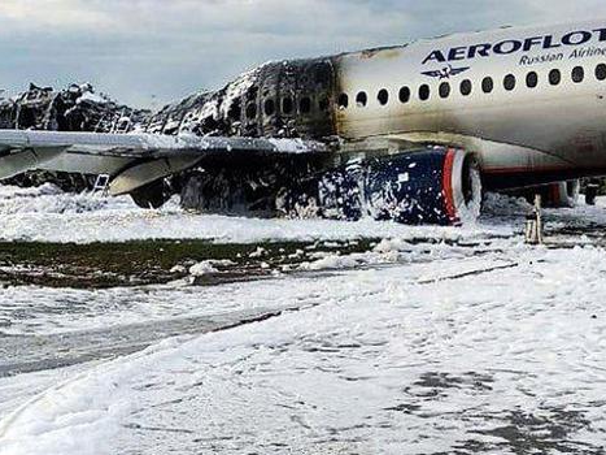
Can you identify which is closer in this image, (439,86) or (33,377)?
(33,377)

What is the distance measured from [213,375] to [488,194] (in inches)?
571

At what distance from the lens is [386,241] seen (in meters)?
13.5

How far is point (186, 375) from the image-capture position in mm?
6066

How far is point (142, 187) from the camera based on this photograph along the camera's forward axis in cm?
1917

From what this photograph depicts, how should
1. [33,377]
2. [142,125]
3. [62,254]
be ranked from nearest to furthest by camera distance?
[33,377] < [62,254] < [142,125]

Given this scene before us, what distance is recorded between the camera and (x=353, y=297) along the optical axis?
9081 millimetres

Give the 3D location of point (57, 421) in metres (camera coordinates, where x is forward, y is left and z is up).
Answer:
(4.93, 1.23, -0.97)

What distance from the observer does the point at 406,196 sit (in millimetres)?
16027

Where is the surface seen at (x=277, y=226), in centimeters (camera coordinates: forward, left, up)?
(1594, 42, 1)

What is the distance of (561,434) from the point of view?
485cm

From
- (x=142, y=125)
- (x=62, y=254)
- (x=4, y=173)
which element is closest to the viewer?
(x=62, y=254)

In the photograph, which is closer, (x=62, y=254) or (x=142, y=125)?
(x=62, y=254)

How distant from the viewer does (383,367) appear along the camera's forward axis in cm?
630

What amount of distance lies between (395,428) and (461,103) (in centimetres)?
1282

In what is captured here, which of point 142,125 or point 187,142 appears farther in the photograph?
point 142,125

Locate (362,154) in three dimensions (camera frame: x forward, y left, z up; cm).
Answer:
(1779, -106, 131)

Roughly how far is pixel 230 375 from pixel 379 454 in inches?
67.9

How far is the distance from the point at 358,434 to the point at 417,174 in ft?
37.6

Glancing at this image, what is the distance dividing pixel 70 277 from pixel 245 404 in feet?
20.0

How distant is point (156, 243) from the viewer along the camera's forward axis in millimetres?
14323

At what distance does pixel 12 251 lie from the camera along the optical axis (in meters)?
13.3

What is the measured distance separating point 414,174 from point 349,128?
297 cm
